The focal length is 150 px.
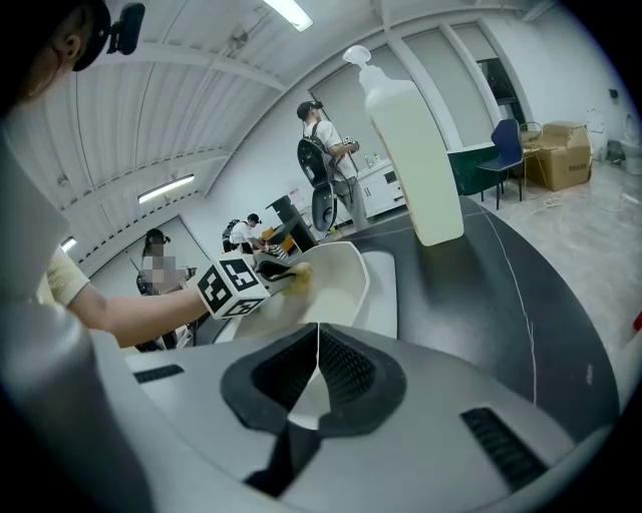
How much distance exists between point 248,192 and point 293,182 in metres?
1.39

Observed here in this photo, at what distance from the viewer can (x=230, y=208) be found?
4106 millimetres

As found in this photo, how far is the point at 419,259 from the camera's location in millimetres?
197

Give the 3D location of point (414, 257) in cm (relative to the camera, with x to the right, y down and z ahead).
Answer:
(14.3, 0.8, 20.7)

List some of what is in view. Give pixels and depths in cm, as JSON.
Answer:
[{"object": "pan", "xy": [326, 293], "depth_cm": 35.8}, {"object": "sponge", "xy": [299, 271], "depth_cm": 34.2}]

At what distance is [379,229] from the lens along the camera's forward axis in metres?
0.35

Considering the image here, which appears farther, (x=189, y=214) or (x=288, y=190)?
(x=189, y=214)

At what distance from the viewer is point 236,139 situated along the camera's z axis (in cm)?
280.7

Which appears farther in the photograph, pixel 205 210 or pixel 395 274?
pixel 205 210

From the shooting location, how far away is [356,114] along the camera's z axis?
2.06 meters

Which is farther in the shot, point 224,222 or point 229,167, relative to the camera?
point 224,222

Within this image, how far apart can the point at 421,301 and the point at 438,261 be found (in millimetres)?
68

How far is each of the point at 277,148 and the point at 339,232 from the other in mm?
2243

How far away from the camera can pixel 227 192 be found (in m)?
3.83

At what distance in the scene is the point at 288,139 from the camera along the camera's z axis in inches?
103.92

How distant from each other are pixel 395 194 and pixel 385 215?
389 mm

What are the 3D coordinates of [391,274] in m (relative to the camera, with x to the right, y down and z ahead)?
(0.111, 0.034, 0.221)

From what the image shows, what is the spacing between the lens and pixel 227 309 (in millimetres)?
177
